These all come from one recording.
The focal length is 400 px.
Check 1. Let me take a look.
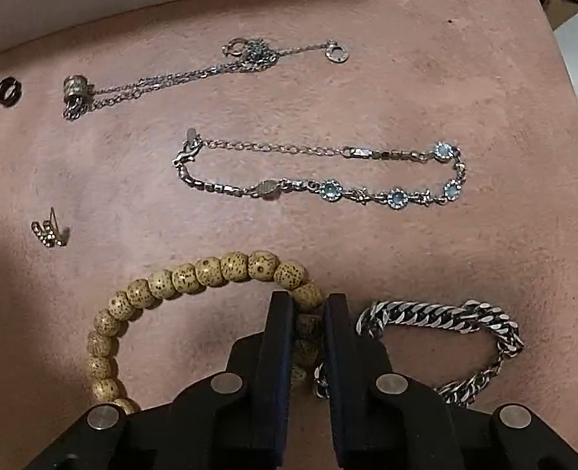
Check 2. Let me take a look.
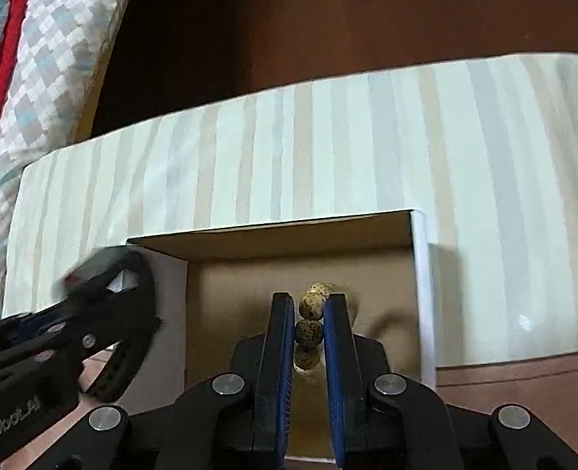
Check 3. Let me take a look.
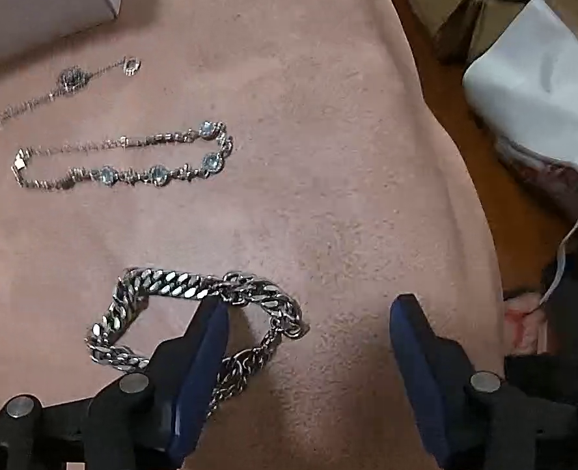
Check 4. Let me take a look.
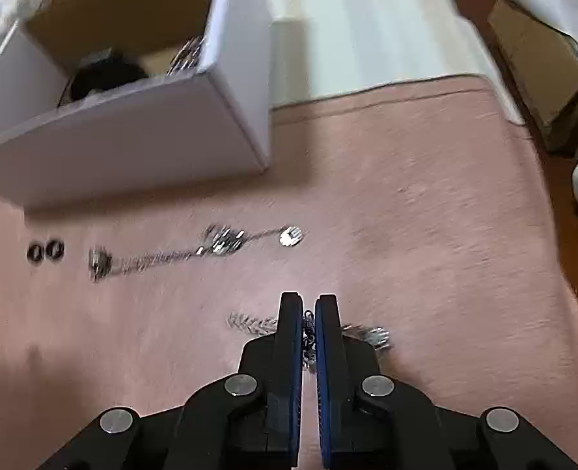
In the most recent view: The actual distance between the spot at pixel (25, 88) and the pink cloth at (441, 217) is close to 27.6 cm.
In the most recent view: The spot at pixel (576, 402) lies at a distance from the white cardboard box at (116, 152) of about 22.2 cm.
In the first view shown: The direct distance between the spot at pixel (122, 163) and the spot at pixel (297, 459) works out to 12.3 cm.
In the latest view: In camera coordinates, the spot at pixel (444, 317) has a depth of 14.4 cm.
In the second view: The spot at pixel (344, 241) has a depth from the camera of 23.3 cm.
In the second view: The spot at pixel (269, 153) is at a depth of 29.8 cm.
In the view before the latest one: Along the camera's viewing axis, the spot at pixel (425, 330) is 9.8 cm out.
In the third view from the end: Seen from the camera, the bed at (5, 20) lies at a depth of 48.5 cm.
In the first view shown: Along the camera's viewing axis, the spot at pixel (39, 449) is 12.8 cm out.
